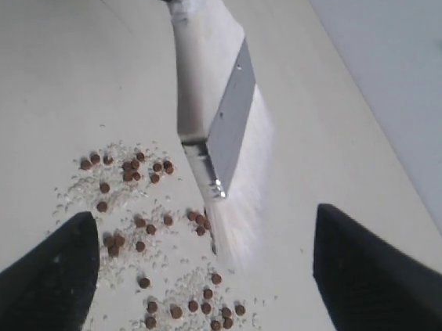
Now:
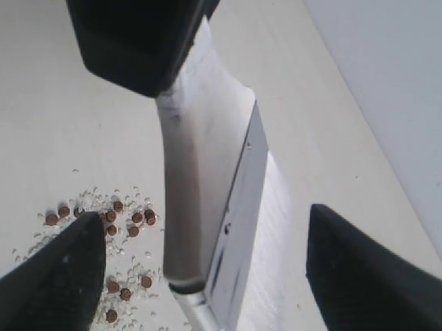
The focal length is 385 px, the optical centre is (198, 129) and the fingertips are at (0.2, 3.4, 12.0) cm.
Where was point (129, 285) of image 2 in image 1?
[154, 222]
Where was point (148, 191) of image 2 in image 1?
[165, 145]
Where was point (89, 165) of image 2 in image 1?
[114, 121]
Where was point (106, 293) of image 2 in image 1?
[135, 227]
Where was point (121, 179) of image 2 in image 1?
[142, 135]
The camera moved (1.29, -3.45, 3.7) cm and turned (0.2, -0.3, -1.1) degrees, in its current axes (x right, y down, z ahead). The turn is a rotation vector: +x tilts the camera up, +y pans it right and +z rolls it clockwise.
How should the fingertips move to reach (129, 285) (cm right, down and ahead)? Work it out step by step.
Same point in image 1: (154, 222)
Lens distortion: small
Without the rotation = (154, 222) rotated by (-0.2, 0.3, 1.1) degrees = (154, 223)
Parallax in y = 223 - 285 = -62 px
Pixels from centre = 223 - 129 = 94 px
Depth = (focal length * move down - pixels from centre * move ahead) / parallax = (385 * (-3.45) - 94 * 3.7) / (-62) = (-1328.25 - 347.8) / (-62) = -1676.05 / (-62) = 27.0 cm
Right of the camera = (x - centre x) * depth / focal length = (129 - 198) * 27.0 / 385 = -4.8 cm
Down from the camera = (y - centre y) * depth / focal length = (285 - 129) * 27.0 / 385 = 10.9 cm
From the fingertips = (right, down, depth) - fingertips = (-4.8, 10.9, 27.0) - (0.2, 3.4, 12.0) = (-5.0, 7.5, 15.0) cm
Between the fingers? no
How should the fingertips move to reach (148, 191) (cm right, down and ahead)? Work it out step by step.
Same point in image 1: (165, 145)
Lens distortion: small
Without the rotation = (165, 145) rotated by (-0.2, 0.3, 1.1) degrees = (167, 146)
Parallax in y = 146 - 191 = -45 px
Pixels from centre = 146 - 129 = 17 px
Depth = (focal length * move down - pixels from centre * move ahead) / parallax = (385 * (-3.45) - 17 * 3.7) / (-45) = (-1328.25 - 62.9) / (-45) = -1391.15 / (-45) = 30.9 cm
Right of the camera = (x - centre x) * depth / focal length = (148 - 198) * 30.9 / 385 = -4.0 cm
Down from the camera = (y - centre y) * depth / focal length = (191 - 129) * 30.9 / 385 = 5.0 cm
From the fingertips = (right, down, depth) - fingertips = (-4.0, 5.0, 30.9) - (0.2, 3.4, 12.0) = (-4.2, 1.6, 18.9) cm
Between the fingers? no
